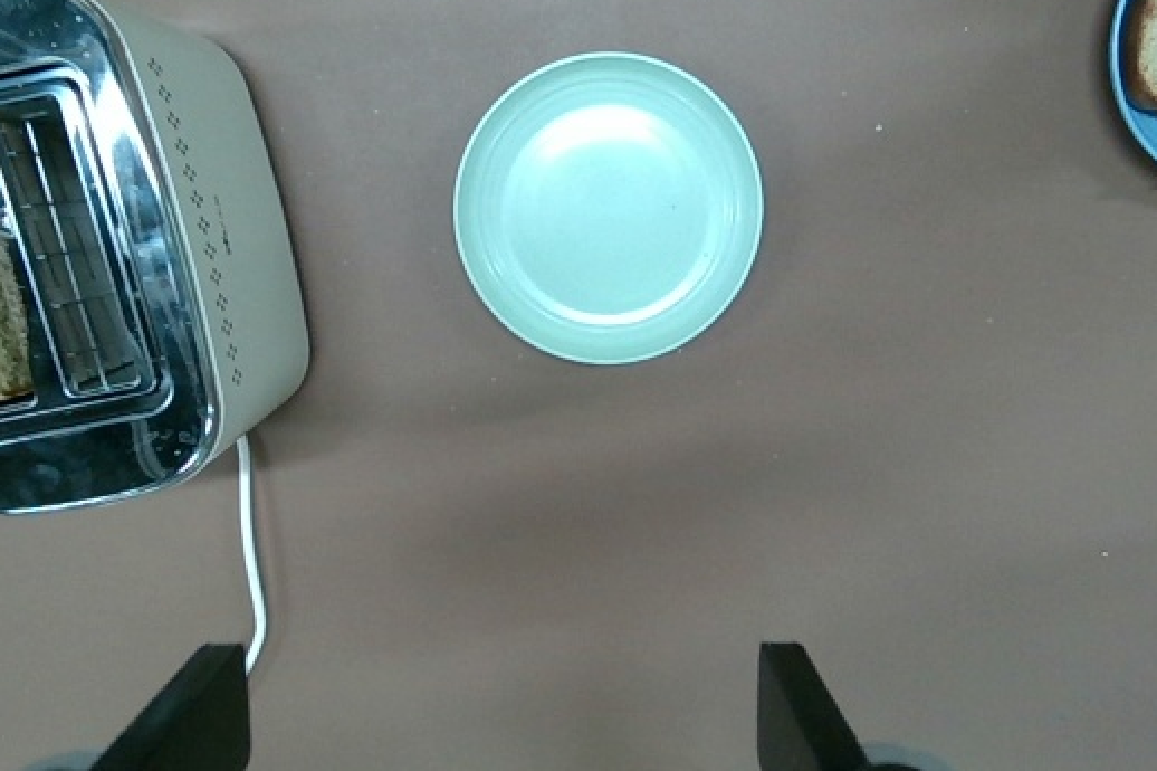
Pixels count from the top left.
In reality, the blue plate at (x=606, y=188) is 19.9 cm wide.
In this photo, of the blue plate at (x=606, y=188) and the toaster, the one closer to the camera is the toaster.
